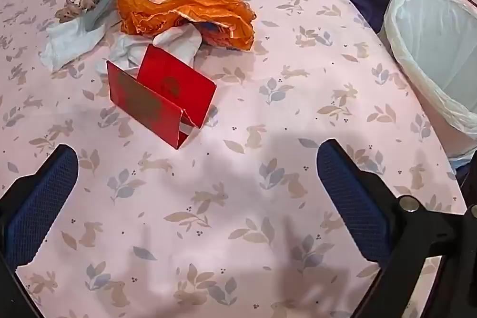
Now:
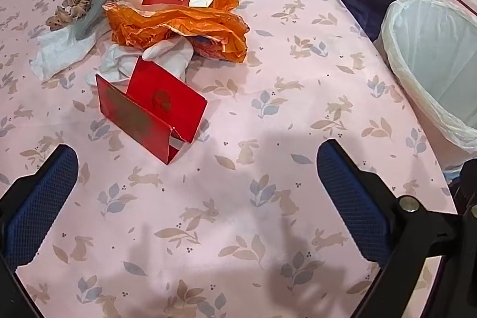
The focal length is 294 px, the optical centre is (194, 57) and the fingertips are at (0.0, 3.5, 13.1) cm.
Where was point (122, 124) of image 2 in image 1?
[132, 110]
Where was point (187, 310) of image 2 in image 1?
[197, 294]
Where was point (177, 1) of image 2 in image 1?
out of view
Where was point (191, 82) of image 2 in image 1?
[200, 68]
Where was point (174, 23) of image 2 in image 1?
[183, 9]
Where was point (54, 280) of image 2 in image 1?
[61, 267]
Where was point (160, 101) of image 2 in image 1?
[169, 87]
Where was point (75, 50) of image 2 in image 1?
[84, 41]
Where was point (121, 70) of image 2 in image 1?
[130, 59]
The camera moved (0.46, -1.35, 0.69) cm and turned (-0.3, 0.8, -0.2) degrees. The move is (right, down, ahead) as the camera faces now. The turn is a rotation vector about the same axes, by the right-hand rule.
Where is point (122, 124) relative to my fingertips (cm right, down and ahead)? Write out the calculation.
In image 1: (132, 110)
Lens distortion: small
Corrected for the turn = (132, 110) rotated by (0.3, -0.8, 0.2) degrees = (128, 108)
Shift in y = 108 − 124 = -16 px
Pixels from centre = 108 − 57 = 51 px
Depth = (focal length × move down − pixels from centre × move ahead) ÷ shift = (294 × (-1.35) − 51 × 0.69) ÷ (-16) = (-396.9 − 35.19) ÷ (-16) = -432.09 ÷ (-16) = 27.0 cm
Right of the camera ≈ -6.9 cm
Down from the camera ≈ 6.3 cm
Offset = (right, down, depth) − fingertips = (-6.9, 6.3, 27.0) − (0.0, 3.5, 13.1) = (-6.9, 2.8, 13.9) cm
Between the fingers? no
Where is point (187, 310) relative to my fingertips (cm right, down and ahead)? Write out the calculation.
In image 1: (197, 294)
Lens distortion: too large to triangulate
Depth by eye ≈ 15.8 cm
Right of the camera ≈ -0.6 cm
Down from the camera ≈ 18.7 cm
Offset = (right, down, depth) − fingertips = (-0.6, 18.7, 15.8) − (0.0, 3.5, 13.1) = (-0.6, 15.2, 2.7) cm
Between the fingers? no
